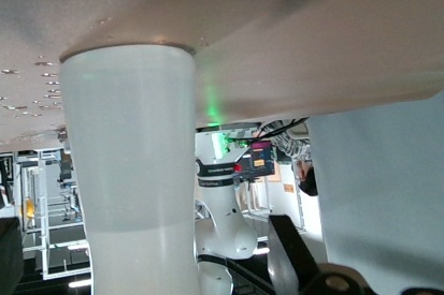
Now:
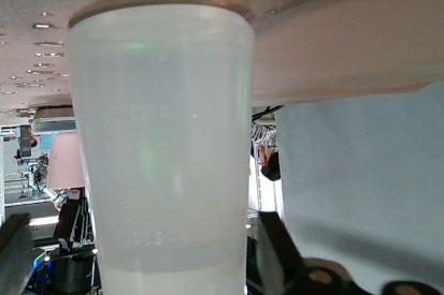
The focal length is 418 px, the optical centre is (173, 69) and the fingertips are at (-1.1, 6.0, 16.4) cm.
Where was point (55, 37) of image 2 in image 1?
[54, 70]
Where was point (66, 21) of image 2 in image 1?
[57, 60]
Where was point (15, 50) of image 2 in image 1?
[30, 81]
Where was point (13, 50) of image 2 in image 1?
[28, 81]
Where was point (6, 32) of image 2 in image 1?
[19, 69]
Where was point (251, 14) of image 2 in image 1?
[189, 47]
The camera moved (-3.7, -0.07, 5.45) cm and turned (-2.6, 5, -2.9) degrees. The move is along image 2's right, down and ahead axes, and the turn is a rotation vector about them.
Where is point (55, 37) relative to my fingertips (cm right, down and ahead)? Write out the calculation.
Match in image 1: (54, 70)
Lens distortion: small
Corrected for the turn = (54, 70) rotated by (2.6, -5, 2.9) degrees = (14, 44)
Parallax in x = 14 − 55 = -41 px
Pixels from centre = 14 − 173 = -159 px
Depth = (focal length × move right − pixels from centre × move ahead) / parallax = (418 × (-3.7) − (-159) × 5.45) / (-41) = (-1546.6 − (-866.55)) / (-41) = -680.05 / (-41) = 16.6 cm
Right of the camera = (x − centre x) × depth / focal length = (55 − 173) × 16.6 / 418 = -4.7 cm
Down from the camera = (y − centre y) × depth / focal length = (37 − 69) × 16.6 / 418 = -1.3 cm
From the fingertips = (right, down, depth) − fingertips = (-4.7, -1.3, 16.6) − (-1.1, 6.0, 16.4) = (-3.6, -7.3, 0.2) cm
Between the fingers? no
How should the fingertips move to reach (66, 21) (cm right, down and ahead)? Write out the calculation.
Match in image 1: (57, 60)
Lens distortion: small
Corrected for the turn = (57, 60) rotated by (2.6, -5, 2.9) degrees = (17, 33)
Parallax in x = 17 − 66 = -49 px
Pixels from centre = 17 − 173 = -156 px
Depth = (focal length × move right − pixels from centre × move ahead) / parallax = (418 × (-3.7) − (-156) × 5.45) / (-49) = (-1546.6 − (-850.2)) / (-49) = -696.4 / (-49) = 14.2 cm
Right of the camera = (x − centre x) × depth / focal length = (66 − 173) × 14.2 / 418 = -3.6 cm
Down from the camera = (y − centre y) × depth / focal length = (21 − 69) × 14.2 / 418 = -1.6 cm
From the fingertips = (right, down, depth) − fingertips = (-3.6, -1.6, 14.2) − (-1.1, 6.0, 16.4) = (-2.5, -7.6, -2.2) cm
Between the fingers? no
